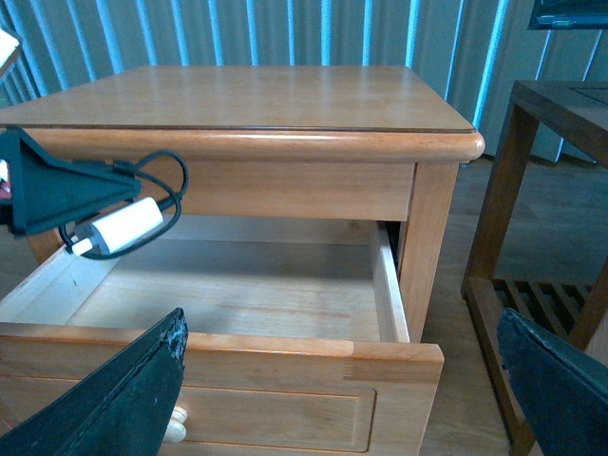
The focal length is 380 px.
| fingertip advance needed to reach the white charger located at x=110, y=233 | 10 cm |
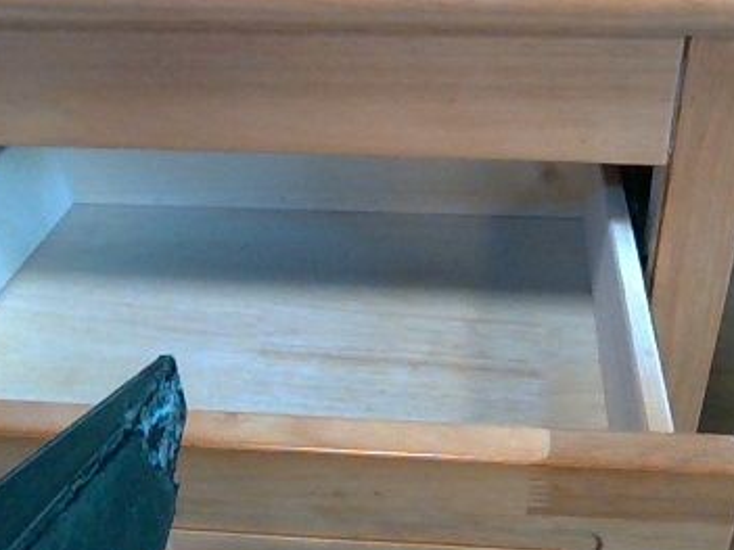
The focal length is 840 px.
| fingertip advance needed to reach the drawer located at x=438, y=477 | 9 cm |
